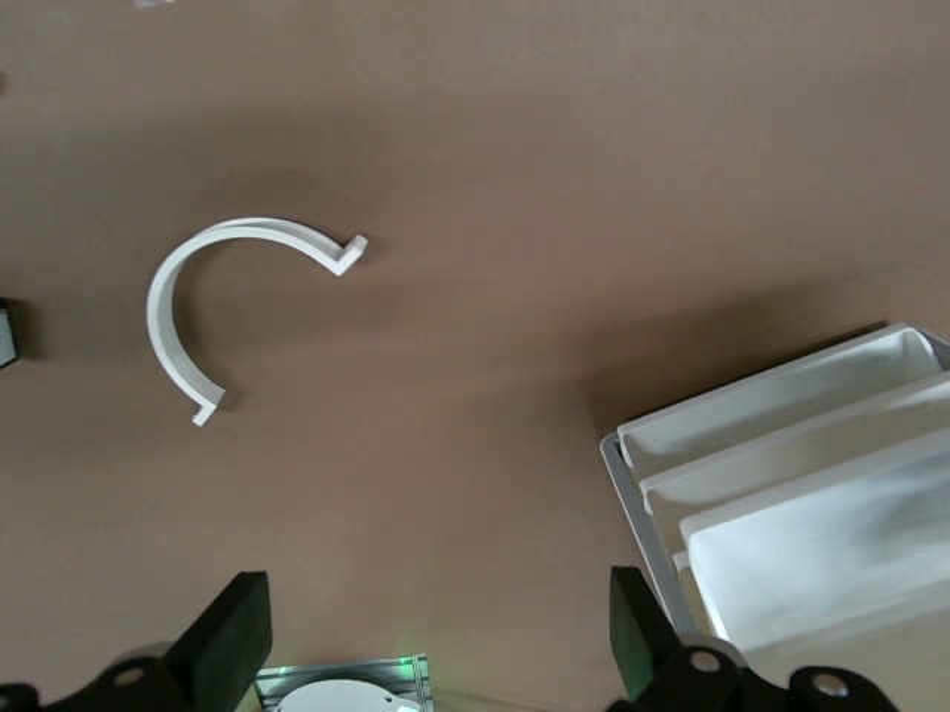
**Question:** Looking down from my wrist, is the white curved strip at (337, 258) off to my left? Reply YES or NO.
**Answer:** YES.

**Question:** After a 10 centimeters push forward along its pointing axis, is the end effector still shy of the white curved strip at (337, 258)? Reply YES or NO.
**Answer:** YES.

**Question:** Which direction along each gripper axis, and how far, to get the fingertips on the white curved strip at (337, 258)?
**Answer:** Left 8.8 centimeters, up 11.3 centimeters, forward 24.2 centimeters.

